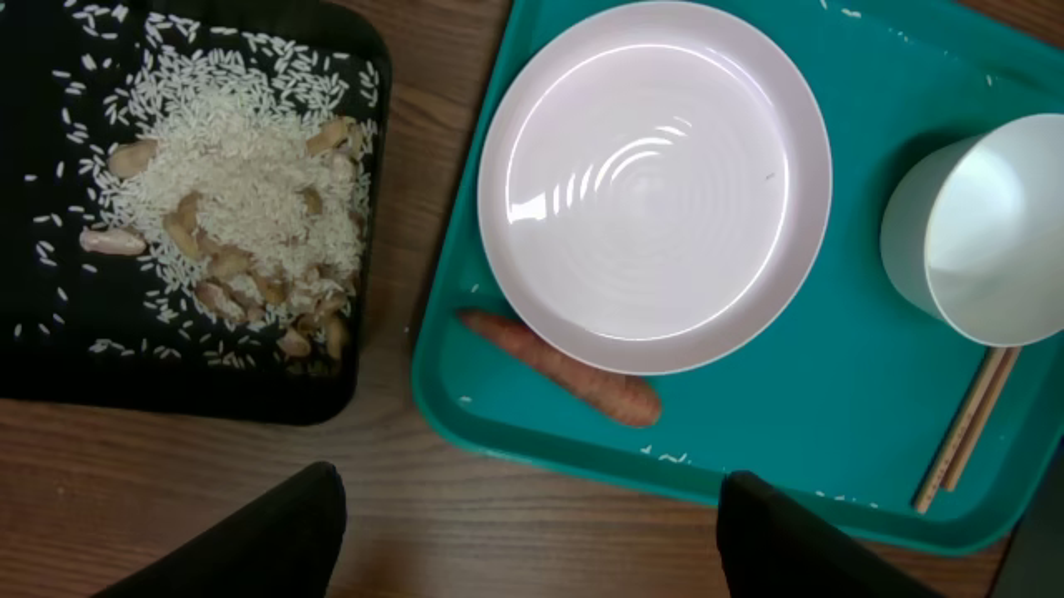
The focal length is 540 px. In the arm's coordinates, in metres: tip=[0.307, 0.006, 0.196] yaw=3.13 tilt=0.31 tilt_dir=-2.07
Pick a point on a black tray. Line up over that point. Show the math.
Black tray: at (54, 372)
Spot straight below the gripper: (477, 294)
Gap right in the picture ≈ -0.210 m
Gap up in the picture ≈ -0.035 m
Picture right, in the arm's axes = (cos(yaw), sin(yaw)) = (cos(3.13), sin(3.13)) = (-1.000, 0.012)
Picture up, in the arm's axes = (-sin(yaw), cos(yaw)) = (-0.012, -1.000)
Move = gap right * picture right + gap up * picture up = -0.210 * (-1.000, 0.012) + (-0.035) * (-0.012, -1.000) = (0.210, 0.032) m
Target = tip + move = (0.307, 0.006) + (0.210, 0.032) = (0.517, 0.038) m
Distance to move = sqrt(0.210^2 + 0.032^2) = 0.212 m
Lined up before moving (within 0.02 m)? 0.212 >= 0.02, so no
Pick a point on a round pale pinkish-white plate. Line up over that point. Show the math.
Round pale pinkish-white plate: at (655, 181)
Spot straight below the gripper: (477, 294)
Gap right in the picture ≈ 0.095 m
Gap up in the picture ≈ 0.060 m
Picture right, in the arm's axes = (cos(yaw), sin(yaw)) = (cos(3.13), sin(3.13)) = (-1.000, 0.012)
Picture up, in the arm's axes = (-sin(yaw), cos(yaw)) = (-0.012, -1.000)
Move = gap right * picture right + gap up * picture up = 0.095 * (-1.000, 0.012) + 0.060 * (-0.012, -1.000) = (-0.096, -0.059) m
Target = tip + move = (0.307, 0.006) + (-0.096, -0.059) = (0.211, -0.053) m
Distance to move = sqrt((-0.096)^2 + (-0.059)^2) = 0.113 m
Lined up before moving (within 0.02 m)? 0.113 >= 0.02, so no
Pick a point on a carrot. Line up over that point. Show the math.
Carrot: at (619, 392)
Spot straight below the gripper: (477, 294)
Gap right in the picture ≈ 0.075 m
Gap up in the picture ≈ -0.051 m
Picture right, in the arm's axes = (cos(yaw), sin(yaw)) = (cos(3.13), sin(3.13)) = (-1.000, 0.012)
Picture up, in the arm's axes = (-sin(yaw), cos(yaw)) = (-0.012, -1.000)
Move = gap right * picture right + gap up * picture up = 0.075 * (-1.000, 0.012) + (-0.051) * (-0.012, -1.000) = (-0.074, 0.052) m
Target = tip + move = (0.307, 0.006) + (-0.074, 0.052) = (0.233, 0.058) m
Distance to move = sqrt((-0.074)^2 + 0.052^2) = 0.090 m
Lined up before moving (within 0.02 m)? 0.090 >= 0.02, so no
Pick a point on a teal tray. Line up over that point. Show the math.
Teal tray: at (822, 409)
Spot straight below the gripper: (477, 294)
Gap right in the picture ≈ 0.213 m
Gap up in the picture ≈ -0.077 m
Picture right, in the arm's axes = (cos(yaw), sin(yaw)) = (cos(3.13), sin(3.13)) = (-1.000, 0.012)
Picture up, in the arm's axes = (-sin(yaw), cos(yaw)) = (-0.012, -1.000)
Move = gap right * picture right + gap up * picture up = 0.213 * (-1.000, 0.012) + (-0.077) * (-0.012, -1.000) = (-0.212, 0.080) m
Target = tip + move = (0.307, 0.006) + (-0.212, 0.080) = (0.095, 0.086) m
Distance to move = sqrt((-0.212)^2 + 0.080^2) = 0.227 m
Lined up before moving (within 0.02 m)? 0.227 >= 0.02, so no
